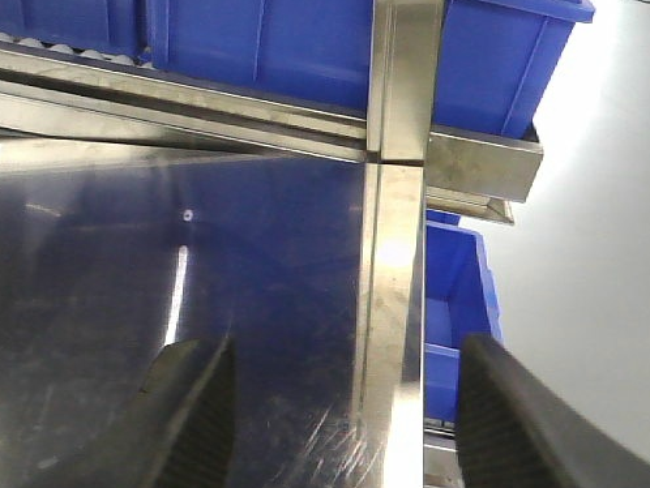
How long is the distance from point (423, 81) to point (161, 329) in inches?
13.29

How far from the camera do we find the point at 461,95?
28.48 inches

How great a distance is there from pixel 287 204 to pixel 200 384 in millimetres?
512

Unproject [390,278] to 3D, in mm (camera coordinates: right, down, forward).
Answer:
(53, 28, 516)

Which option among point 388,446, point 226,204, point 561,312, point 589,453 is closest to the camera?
point 589,453

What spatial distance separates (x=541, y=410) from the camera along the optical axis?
0.09 metres

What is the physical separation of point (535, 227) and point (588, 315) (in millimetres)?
398

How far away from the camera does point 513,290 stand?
1770 millimetres

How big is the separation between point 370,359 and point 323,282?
8.9cm

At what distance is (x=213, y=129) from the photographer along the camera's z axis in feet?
2.26

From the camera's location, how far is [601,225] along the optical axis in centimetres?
200.8

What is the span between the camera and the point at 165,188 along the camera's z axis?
2.037ft

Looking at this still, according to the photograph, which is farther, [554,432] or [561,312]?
[561,312]

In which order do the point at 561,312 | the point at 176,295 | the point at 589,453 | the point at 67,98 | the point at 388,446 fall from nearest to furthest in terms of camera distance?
1. the point at 589,453
2. the point at 388,446
3. the point at 176,295
4. the point at 67,98
5. the point at 561,312

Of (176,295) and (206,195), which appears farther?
(206,195)

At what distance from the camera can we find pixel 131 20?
75.1cm

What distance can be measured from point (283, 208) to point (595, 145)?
84.31 inches

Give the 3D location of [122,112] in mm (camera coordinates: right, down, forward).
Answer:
(-214, -139, 685)

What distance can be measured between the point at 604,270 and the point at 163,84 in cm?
151.0

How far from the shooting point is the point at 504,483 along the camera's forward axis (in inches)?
3.72

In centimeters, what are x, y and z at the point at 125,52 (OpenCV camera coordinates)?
(-24.0, -23.2, 78.2)

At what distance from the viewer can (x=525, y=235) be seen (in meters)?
1.97

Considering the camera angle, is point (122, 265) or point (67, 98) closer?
point (122, 265)
